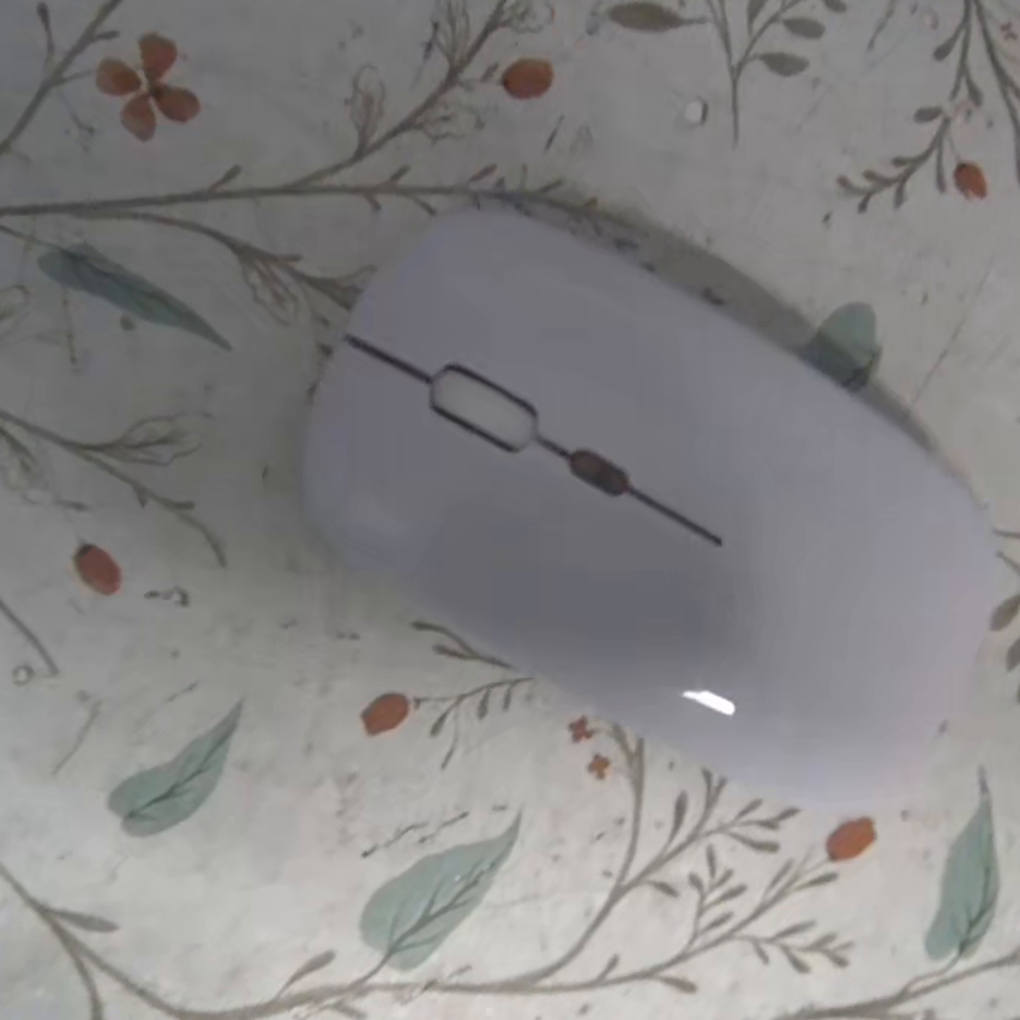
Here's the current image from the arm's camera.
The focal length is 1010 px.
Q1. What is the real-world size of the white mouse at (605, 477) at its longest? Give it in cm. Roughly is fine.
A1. Around 11 cm.

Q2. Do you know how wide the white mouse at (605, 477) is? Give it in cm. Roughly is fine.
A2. Around 5 cm.

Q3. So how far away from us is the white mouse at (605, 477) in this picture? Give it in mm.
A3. Around 140 mm.

